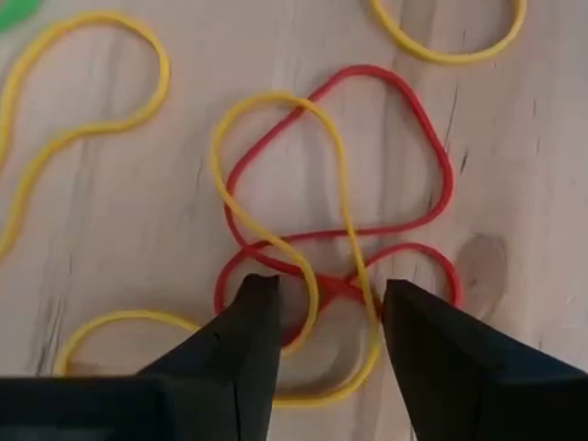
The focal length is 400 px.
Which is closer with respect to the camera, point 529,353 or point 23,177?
point 529,353

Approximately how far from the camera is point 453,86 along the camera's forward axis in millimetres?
115

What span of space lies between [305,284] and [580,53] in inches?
4.20

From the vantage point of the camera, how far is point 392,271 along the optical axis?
109 mm

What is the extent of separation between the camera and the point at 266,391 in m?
0.08

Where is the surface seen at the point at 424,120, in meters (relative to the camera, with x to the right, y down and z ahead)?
(0.037, -0.028, 0.112)

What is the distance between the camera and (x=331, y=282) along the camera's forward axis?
10.8 centimetres

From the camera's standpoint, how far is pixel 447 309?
3.23 inches

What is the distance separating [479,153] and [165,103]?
0.09m

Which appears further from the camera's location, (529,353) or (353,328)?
(353,328)

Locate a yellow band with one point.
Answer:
(268,116)

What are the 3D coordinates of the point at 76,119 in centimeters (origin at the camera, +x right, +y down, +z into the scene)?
(-6.1, -2.8, 11.2)

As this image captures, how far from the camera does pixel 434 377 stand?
0.240ft

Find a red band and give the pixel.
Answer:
(390, 103)

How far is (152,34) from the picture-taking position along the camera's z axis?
0.11 meters

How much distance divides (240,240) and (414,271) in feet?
0.16

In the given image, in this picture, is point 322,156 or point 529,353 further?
point 322,156

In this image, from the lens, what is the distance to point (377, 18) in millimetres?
116

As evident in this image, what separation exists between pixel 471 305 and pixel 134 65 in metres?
0.12
